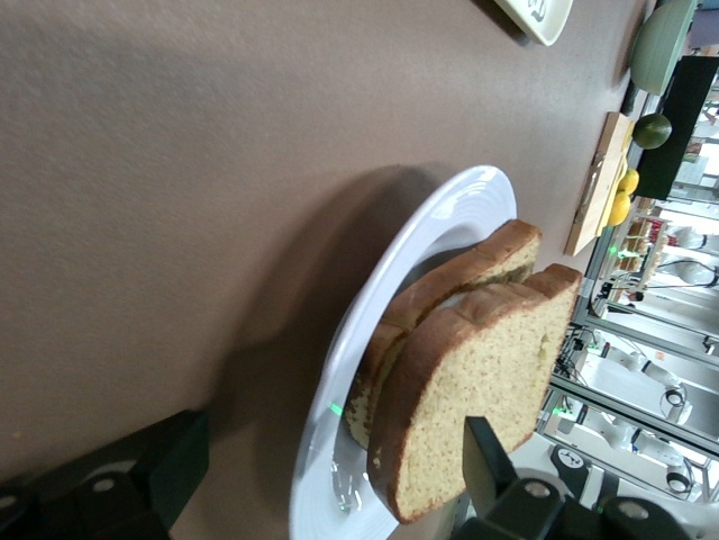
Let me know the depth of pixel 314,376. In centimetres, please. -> around 20.1 cm
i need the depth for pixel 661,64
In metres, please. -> around 0.634 m
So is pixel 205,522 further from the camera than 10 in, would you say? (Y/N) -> N
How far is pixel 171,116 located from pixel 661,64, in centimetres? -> around 76.5 cm
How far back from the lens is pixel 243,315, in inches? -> around 5.9 in
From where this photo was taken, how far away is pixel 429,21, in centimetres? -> around 18.8 cm
